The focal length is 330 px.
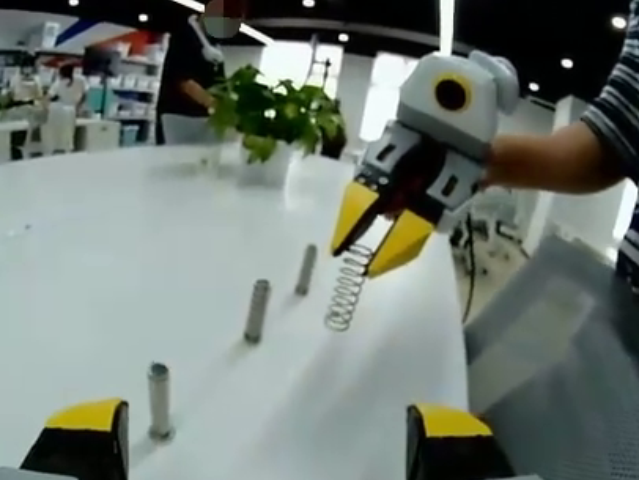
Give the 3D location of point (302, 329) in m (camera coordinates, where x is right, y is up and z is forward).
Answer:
(-0.015, -0.087, 0.315)

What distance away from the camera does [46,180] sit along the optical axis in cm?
58.8

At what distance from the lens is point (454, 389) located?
271 millimetres

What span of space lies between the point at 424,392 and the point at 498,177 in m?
0.21

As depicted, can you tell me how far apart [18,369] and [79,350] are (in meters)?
0.06

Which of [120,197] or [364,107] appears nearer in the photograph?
[120,197]

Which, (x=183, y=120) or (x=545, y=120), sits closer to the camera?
(x=183, y=120)

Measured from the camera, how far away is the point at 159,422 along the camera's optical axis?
0.15 metres

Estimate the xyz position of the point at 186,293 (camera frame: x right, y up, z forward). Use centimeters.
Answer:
(-13.7, -5.5, 32.3)

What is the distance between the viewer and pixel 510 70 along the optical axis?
199 mm

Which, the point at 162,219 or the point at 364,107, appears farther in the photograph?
the point at 364,107

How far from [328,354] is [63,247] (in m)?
0.35

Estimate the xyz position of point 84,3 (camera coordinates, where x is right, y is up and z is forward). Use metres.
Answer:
(-3.349, 3.685, 3.130)

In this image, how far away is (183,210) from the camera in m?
0.57

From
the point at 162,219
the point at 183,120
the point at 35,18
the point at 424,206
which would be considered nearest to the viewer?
the point at 424,206

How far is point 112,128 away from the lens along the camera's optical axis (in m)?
2.63

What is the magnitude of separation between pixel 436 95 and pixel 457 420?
0.665ft

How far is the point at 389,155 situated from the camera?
0.23m

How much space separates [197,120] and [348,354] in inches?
54.83

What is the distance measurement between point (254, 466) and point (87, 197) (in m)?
0.59

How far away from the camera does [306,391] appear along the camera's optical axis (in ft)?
0.78

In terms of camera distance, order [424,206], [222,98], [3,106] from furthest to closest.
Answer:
[3,106], [222,98], [424,206]

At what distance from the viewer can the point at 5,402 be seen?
0.13 m
